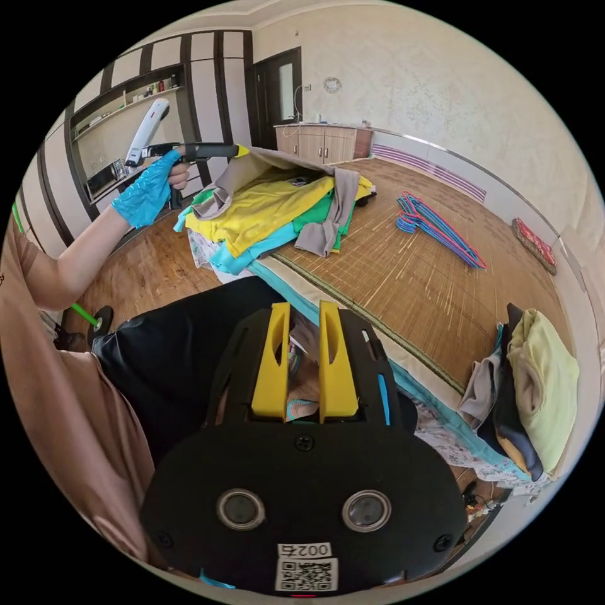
**Question:** Distance between the spot at column 341, row 201 and the spot at column 149, row 285 please
Answer in cm.
**Answer:** 170.5 centimetres.

**Question:** For the spot at column 273, row 266 and the spot at column 408, row 242, which is farther from the camera?
**Answer:** The spot at column 408, row 242.

**Question:** Tell me the distance from the viewpoint to the spot at column 341, row 201. Answer in cm.
**Answer:** 52.2 centimetres.

**Question:** Estimate the distance between the camera and the spot at column 149, row 285. Answer in cm.
**Answer:** 123.4 centimetres.

**Question:** Quick check: how far is the spot at column 273, row 266 from the spot at column 302, row 254, in cm?
**Answer:** 8.4 centimetres.

